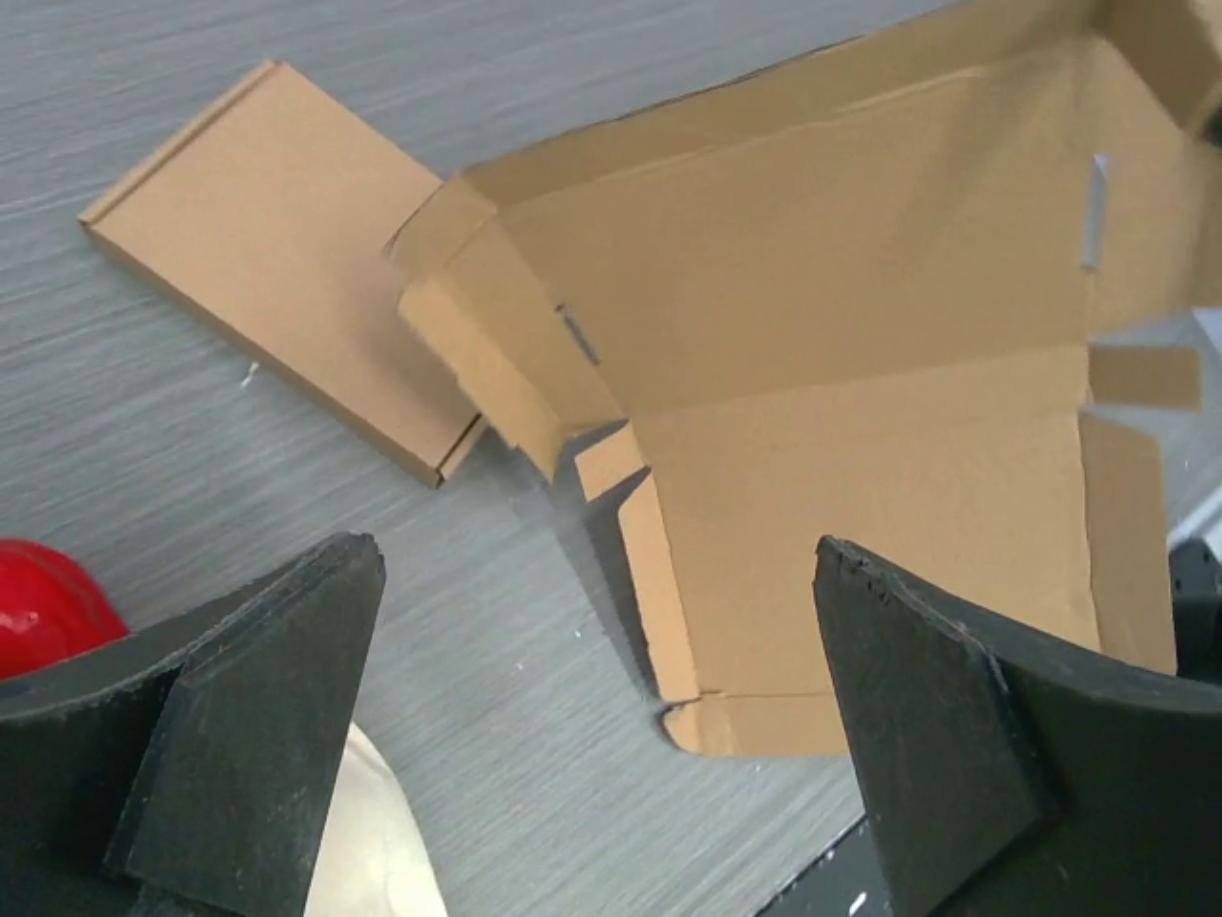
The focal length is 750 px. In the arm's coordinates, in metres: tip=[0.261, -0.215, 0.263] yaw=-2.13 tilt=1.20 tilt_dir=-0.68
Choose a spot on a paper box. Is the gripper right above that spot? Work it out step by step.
Paper box: pixel (837, 268)
Where the gripper would land: (453, 641)
Gap right in the picture ≈ 0.113 m
Gap up in the picture ≈ 0.124 m
Picture right, in the arm's axes = (cos(yaw), sin(yaw)) = (cos(-2.13), sin(-2.13)) = (-0.531, -0.848)
Picture up, in the arm's axes = (-sin(yaw), cos(yaw)) = (0.848, -0.531)
Move = gap right · picture right + gap up · picture up = 0.113 · (-0.531, -0.848) + 0.124 · (0.848, -0.531) = (0.045, -0.162) m
Target = tip + move = (0.261, -0.215) + (0.045, -0.162) = (0.306, -0.377) m
Distance to move = √(0.045² + (-0.162)²) = 0.168 m
Lined up (within 0.02 m)? 0.168 ≥ 0.02, so no
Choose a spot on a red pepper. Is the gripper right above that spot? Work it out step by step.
Red pepper: pixel (58, 616)
Where the gripper would land: (453, 641)
Gap right in the picture ≈ -0.153 m
Gap up in the picture ≈ 0.002 m
Picture right, in the arm's axes = (cos(yaw), sin(yaw)) = (cos(-2.13), sin(-2.13)) = (-0.531, -0.848)
Picture up, in the arm's axes = (-sin(yaw), cos(yaw)) = (0.848, -0.531)
Move = gap right · picture right + gap up · picture up = -0.153 · (-0.531, -0.848) + 0.002 · (0.848, -0.531) = (0.083, 0.129) m
Target = tip + move = (0.261, -0.215) + (0.083, 0.129) = (0.344, -0.086) m
Distance to move = √(0.083² + 0.129²) = 0.153 m
Lined up (within 0.02 m)? 0.153 ≥ 0.02, so no
